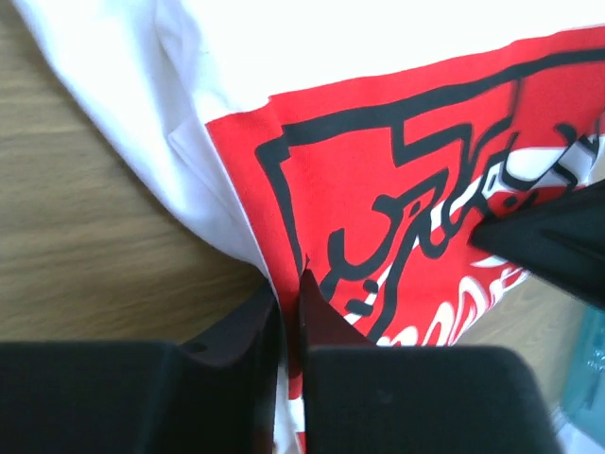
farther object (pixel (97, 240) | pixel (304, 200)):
pixel (304, 200)
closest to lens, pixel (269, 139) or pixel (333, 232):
pixel (269, 139)
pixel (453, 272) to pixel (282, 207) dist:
13 cm
